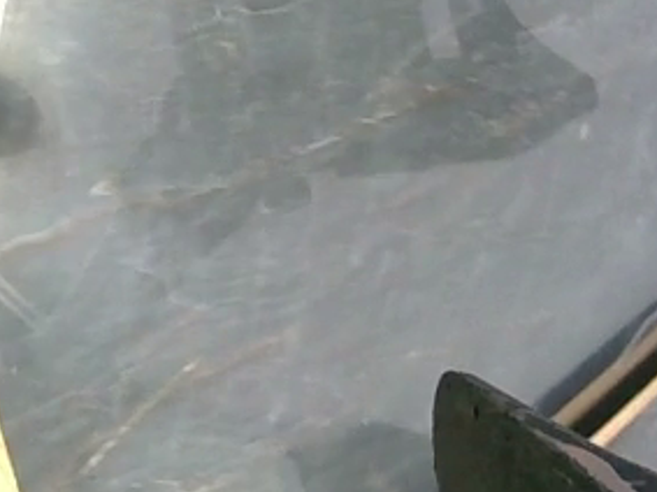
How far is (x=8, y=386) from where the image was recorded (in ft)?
0.553

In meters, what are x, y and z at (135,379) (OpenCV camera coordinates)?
(-0.038, 0.026, 0.195)

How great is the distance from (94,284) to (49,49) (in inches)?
1.85

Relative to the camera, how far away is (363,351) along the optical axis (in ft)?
0.850

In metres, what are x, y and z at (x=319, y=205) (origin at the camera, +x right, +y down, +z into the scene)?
(-0.003, -0.008, 0.214)

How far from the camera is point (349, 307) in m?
0.244

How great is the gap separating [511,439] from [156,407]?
0.333ft

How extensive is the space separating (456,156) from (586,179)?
79mm

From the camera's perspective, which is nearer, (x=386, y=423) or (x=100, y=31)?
(x=100, y=31)

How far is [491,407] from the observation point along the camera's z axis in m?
0.130

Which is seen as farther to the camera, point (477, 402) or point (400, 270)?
point (400, 270)

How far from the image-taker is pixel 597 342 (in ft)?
1.290

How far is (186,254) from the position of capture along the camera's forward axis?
188 millimetres

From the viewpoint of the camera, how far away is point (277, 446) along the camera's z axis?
25.2 cm

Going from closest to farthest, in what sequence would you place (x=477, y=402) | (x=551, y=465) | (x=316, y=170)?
1. (x=551, y=465)
2. (x=477, y=402)
3. (x=316, y=170)

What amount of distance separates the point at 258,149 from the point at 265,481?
10.1 centimetres

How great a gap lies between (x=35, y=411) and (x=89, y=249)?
34mm

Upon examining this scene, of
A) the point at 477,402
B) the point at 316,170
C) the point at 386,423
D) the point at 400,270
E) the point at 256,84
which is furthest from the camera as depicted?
the point at 386,423

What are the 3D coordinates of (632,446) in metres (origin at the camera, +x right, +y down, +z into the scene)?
(0.143, 0.097, 0.512)

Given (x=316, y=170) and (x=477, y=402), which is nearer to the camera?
(x=477, y=402)

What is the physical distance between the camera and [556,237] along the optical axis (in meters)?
0.316

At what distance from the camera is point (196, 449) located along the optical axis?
22.3cm

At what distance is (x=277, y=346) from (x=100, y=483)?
51 mm
